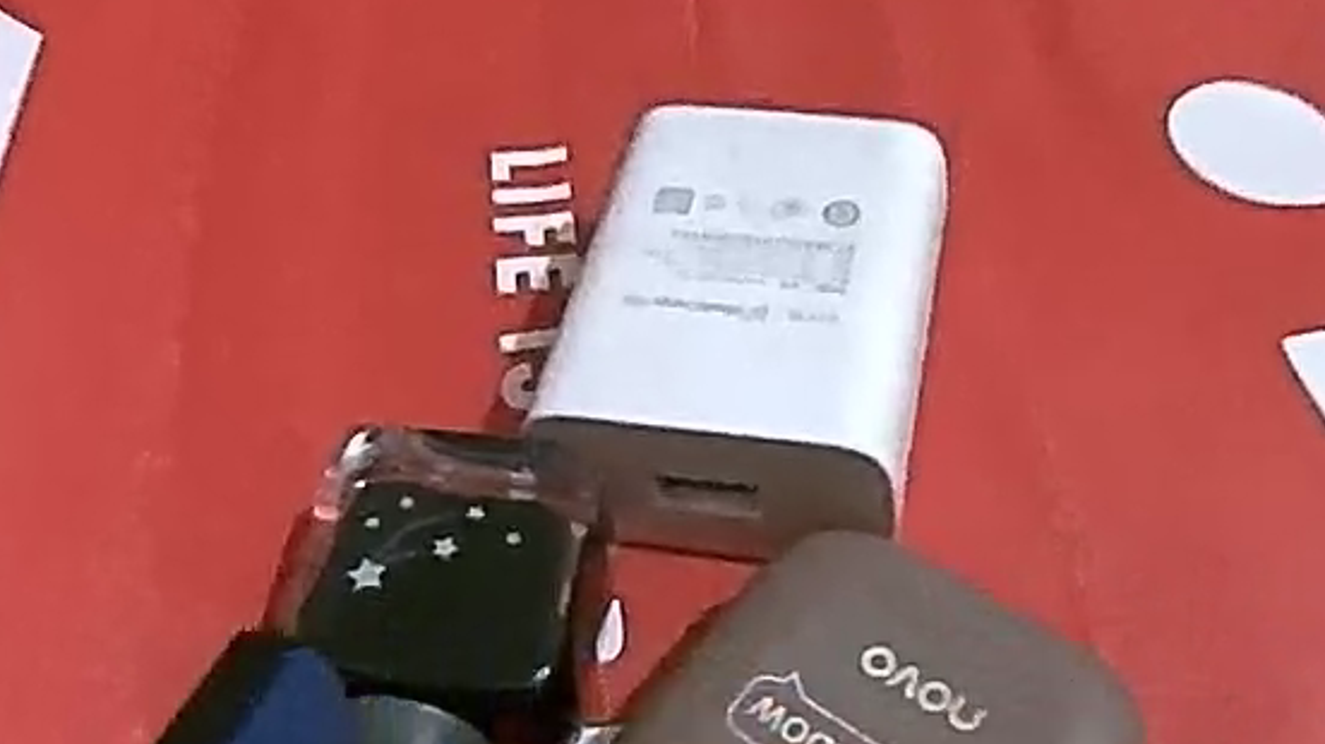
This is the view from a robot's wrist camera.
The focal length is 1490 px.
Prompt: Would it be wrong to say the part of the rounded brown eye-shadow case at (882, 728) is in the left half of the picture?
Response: yes

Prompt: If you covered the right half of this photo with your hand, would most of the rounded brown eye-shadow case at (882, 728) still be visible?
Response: no

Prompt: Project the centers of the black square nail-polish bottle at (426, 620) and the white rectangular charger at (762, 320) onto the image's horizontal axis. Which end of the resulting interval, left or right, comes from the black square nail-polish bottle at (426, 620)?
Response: left

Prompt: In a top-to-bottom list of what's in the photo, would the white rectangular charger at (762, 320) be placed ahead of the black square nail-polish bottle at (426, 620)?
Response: yes

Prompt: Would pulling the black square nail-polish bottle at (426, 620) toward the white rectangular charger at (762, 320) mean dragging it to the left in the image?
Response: no

